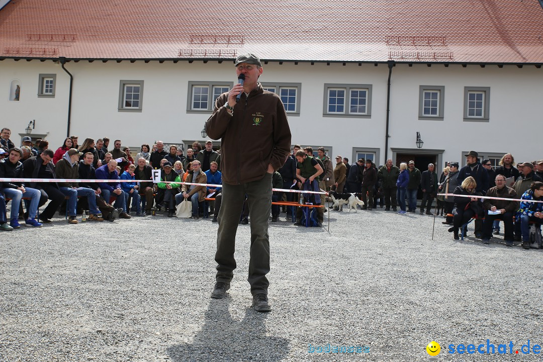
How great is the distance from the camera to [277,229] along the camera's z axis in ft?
34.2

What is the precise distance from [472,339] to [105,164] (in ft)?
35.8

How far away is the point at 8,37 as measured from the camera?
25188mm

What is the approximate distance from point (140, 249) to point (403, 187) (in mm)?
11653

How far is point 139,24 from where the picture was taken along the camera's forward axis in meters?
25.9

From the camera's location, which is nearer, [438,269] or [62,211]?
[438,269]

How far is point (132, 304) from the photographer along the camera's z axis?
13.0 ft

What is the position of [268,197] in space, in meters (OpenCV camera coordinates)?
(-0.02, 0.14, 4.27)

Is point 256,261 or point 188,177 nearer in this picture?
point 256,261

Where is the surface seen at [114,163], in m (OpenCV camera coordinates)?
(-3.79, -0.42, 11.83)

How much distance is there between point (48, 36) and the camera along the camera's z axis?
82.4 ft

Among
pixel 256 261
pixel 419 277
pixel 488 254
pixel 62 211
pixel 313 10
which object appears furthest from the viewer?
pixel 313 10

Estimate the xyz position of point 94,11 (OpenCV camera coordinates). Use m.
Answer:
(-9.94, -9.55, 27.58)

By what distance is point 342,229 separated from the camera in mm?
10930

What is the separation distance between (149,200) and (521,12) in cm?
2142

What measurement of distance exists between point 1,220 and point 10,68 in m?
18.5

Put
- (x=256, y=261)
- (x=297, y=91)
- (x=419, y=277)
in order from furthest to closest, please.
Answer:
(x=297, y=91) → (x=419, y=277) → (x=256, y=261)

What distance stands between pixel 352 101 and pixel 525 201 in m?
13.0

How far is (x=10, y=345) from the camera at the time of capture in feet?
9.89

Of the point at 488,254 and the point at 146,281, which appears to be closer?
the point at 146,281

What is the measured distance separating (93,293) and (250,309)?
143 cm

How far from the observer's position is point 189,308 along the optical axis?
12.9 ft

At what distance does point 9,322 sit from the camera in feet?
11.3
